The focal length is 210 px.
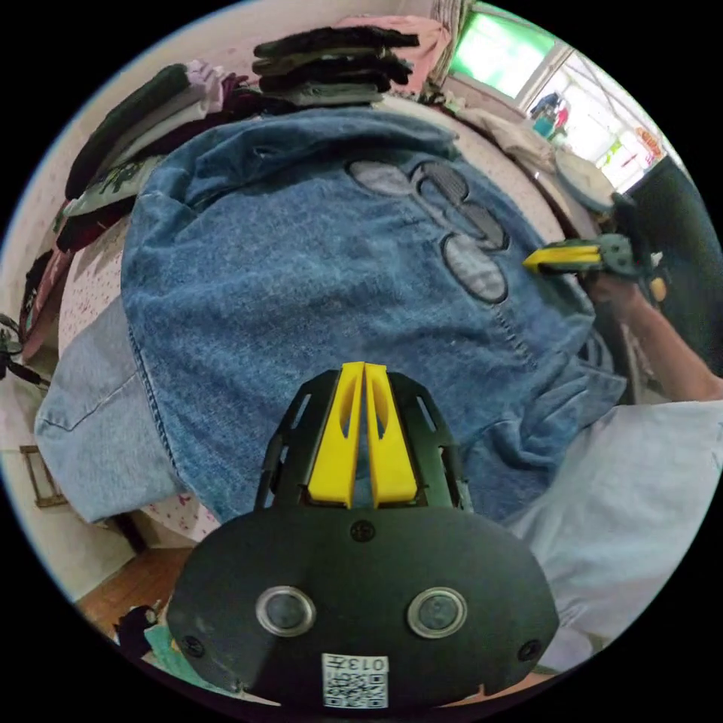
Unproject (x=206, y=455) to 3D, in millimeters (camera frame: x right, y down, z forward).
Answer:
(-144, 81, 151)

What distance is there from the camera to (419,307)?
204 mm

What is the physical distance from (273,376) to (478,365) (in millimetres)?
203

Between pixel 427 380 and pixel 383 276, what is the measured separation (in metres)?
0.113

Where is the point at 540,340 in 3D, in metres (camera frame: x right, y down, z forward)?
(0.237, -0.035, 0.223)

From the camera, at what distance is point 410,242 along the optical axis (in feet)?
0.706

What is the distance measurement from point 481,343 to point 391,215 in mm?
186

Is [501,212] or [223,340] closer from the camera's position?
[223,340]

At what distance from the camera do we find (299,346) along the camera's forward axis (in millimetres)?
182

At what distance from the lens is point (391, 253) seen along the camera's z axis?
0.210 m

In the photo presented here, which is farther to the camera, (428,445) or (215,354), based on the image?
(215,354)

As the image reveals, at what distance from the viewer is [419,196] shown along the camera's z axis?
0.232 metres

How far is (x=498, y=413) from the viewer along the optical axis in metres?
0.195

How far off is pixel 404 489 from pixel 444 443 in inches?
0.98

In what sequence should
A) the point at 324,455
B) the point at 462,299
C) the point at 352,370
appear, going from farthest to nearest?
the point at 462,299 → the point at 352,370 → the point at 324,455

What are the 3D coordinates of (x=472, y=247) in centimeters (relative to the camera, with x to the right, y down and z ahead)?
(14.2, -15.6, 22.8)

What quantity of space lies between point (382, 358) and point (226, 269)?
7.15 inches

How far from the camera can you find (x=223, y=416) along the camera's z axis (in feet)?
0.528

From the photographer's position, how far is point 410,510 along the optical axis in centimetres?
5.0

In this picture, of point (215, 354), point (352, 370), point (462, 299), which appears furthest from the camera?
point (462, 299)

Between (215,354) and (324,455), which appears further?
(215,354)

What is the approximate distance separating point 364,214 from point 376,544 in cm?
28.5

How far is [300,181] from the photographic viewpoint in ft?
0.686
